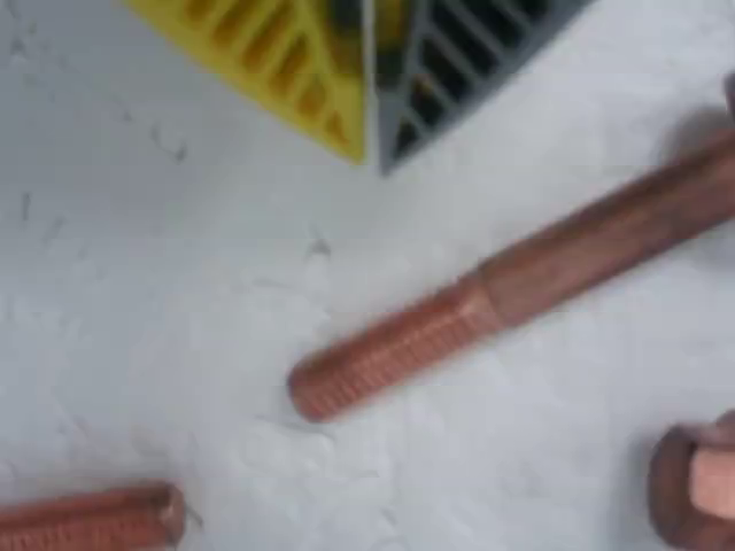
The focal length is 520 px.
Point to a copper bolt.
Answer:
[504, 288]

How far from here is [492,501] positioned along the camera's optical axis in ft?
0.467

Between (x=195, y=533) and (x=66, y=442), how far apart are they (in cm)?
4.4

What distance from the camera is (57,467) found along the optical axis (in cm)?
14.4

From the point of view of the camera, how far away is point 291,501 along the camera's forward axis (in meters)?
0.142

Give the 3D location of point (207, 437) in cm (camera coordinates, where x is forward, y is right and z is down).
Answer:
(14.5, -4.1, 4.7)

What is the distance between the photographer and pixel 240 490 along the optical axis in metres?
0.143

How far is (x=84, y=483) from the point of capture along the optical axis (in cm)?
14.3

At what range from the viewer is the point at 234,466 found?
0.144m

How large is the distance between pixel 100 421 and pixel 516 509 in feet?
0.383

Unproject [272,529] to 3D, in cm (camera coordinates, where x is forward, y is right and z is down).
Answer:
(14.1, -2.2, 7.0)

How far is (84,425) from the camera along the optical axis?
0.478ft

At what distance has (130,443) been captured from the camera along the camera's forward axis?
145 millimetres
